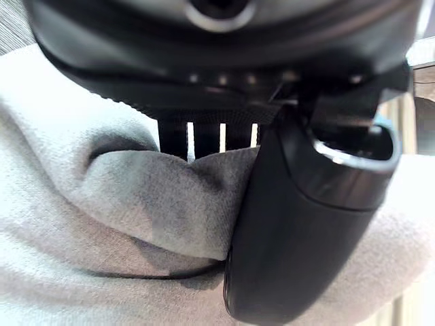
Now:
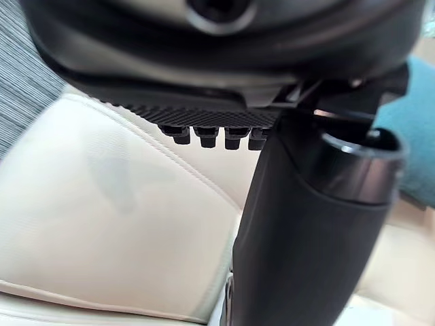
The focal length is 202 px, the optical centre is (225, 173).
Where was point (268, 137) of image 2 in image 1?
on the gripper
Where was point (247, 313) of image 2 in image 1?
on the gripper
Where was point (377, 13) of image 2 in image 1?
on the gripper
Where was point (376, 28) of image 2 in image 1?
on the gripper
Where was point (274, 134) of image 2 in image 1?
on the gripper
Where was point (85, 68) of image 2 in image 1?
on the gripper
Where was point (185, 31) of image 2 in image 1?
on the gripper
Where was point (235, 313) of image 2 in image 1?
on the gripper
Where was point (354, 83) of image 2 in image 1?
on the gripper
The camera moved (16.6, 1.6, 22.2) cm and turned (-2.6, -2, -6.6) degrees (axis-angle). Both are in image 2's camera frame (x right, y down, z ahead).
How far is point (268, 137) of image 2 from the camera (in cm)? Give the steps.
Same point in image 1: it moves with the camera, so can't triangulate
Depth ≈ 6.6 cm
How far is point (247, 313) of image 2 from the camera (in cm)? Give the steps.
Same point in image 1: it moves with the camera, so can't triangulate
Depth ≈ 7.5 cm
